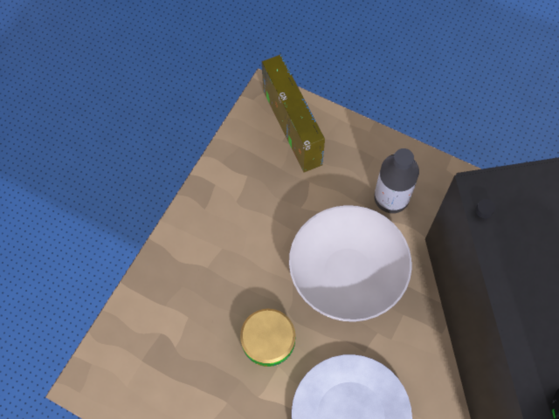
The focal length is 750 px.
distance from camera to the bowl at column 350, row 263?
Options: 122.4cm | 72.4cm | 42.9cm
122.4cm
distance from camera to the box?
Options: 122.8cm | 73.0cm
122.8cm
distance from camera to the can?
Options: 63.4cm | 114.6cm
114.6cm
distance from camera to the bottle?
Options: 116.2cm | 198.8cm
116.2cm
